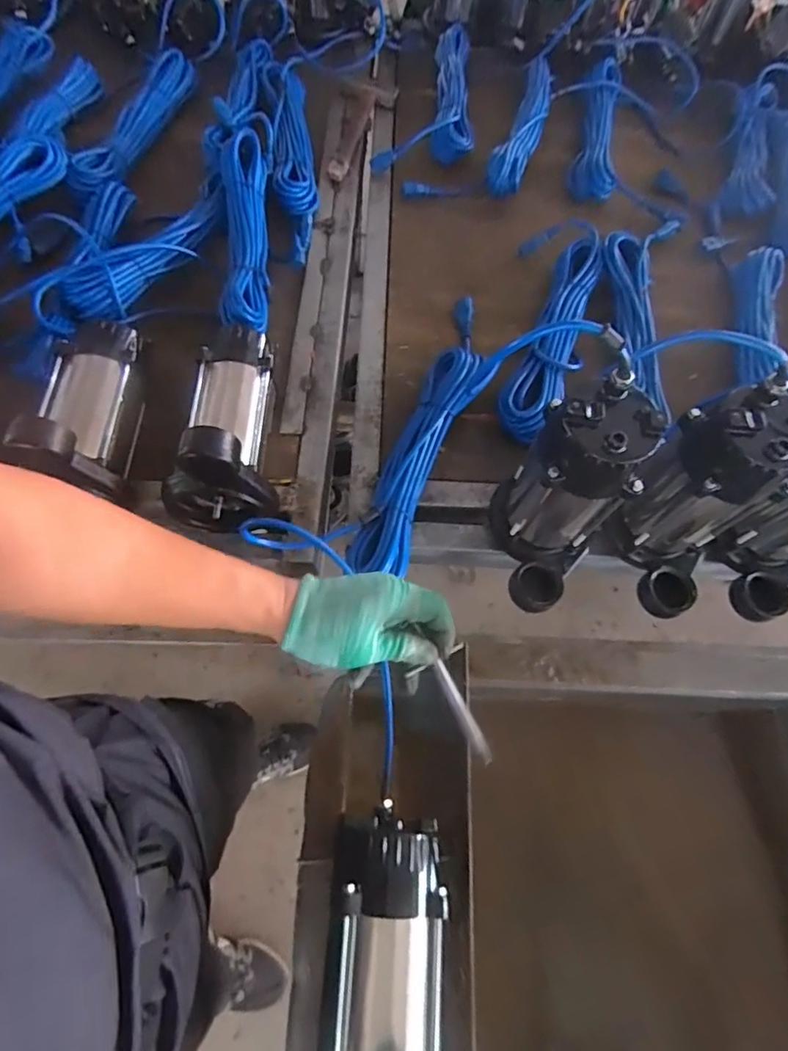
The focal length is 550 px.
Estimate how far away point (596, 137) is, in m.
0.936
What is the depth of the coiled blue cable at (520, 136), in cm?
94.9
